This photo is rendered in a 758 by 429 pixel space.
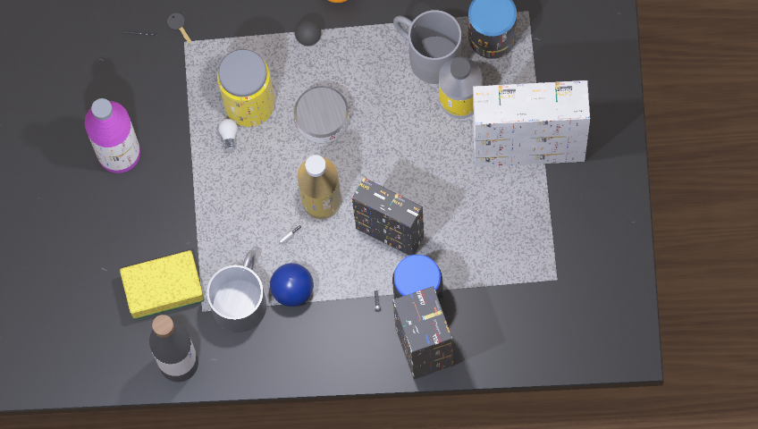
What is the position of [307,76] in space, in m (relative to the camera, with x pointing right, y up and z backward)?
(-0.113, 0.216, -4.353)

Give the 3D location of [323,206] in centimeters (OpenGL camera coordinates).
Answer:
(-8.5, 1.3, -421.9)

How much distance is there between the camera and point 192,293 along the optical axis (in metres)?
4.21

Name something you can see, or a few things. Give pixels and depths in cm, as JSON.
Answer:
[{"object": "box", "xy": [530, 123], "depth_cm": 411.0}, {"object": "bottle", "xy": [172, 349], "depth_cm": 406.6}]

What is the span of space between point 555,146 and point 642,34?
32.77 inches

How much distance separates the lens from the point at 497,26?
4.25 m

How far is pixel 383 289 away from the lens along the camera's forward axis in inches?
167.29

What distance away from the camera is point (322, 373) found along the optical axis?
4215mm

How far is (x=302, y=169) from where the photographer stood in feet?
13.64

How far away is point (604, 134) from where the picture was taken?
431.1 centimetres

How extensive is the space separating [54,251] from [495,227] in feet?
2.23

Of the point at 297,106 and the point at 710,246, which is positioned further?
the point at 710,246

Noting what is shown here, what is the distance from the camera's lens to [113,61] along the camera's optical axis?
4371 mm

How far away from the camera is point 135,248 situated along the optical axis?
4281 mm

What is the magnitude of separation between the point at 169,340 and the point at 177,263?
22.2 cm

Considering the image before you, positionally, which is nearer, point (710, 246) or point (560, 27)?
point (560, 27)

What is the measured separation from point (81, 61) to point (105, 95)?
0.228 feet
